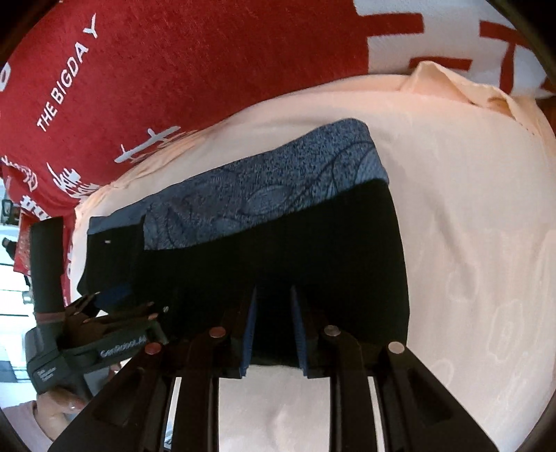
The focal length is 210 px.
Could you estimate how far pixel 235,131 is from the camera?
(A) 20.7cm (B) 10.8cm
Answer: A
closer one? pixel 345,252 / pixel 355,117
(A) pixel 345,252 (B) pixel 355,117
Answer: A
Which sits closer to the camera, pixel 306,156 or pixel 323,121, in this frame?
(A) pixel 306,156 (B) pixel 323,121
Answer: A
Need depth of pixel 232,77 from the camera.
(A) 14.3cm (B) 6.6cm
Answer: A
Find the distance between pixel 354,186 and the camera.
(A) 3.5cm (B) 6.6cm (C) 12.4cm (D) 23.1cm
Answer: C
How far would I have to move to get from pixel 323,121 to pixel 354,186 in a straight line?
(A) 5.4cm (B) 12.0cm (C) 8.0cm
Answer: C
